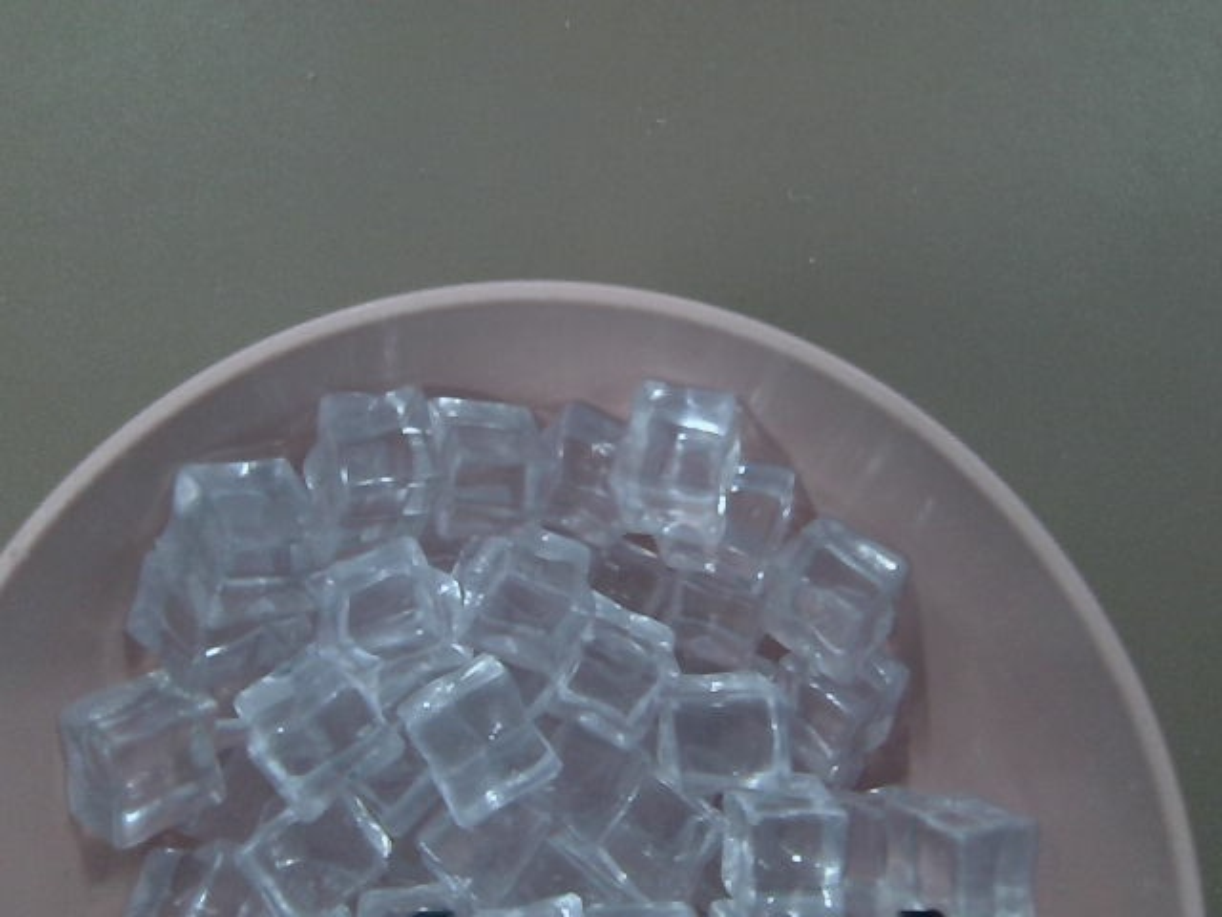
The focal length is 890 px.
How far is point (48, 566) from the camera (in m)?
0.146
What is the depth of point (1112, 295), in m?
0.244
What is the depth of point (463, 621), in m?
0.174
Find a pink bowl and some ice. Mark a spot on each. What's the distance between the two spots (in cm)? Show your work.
Pink bowl: pixel (1028, 717), depth: about 16.0 cm
Ice: pixel (138, 736), depth: about 16.2 cm
Difference in the image plane: about 16.2 cm
Depth difference = 16.2 - 16.0 = 0.2 cm
Distance = sqrt(difference in the image plane^2 + depth difference^2) = sqrt(16.2^2 + 0.2^2) = 16.2 cm
